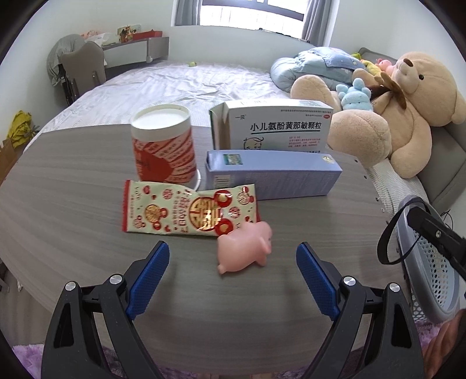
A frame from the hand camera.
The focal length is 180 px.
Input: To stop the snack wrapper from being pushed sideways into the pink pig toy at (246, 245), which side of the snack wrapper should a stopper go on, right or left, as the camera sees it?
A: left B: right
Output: B: right
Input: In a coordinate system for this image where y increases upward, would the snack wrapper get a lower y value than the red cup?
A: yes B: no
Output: A: yes
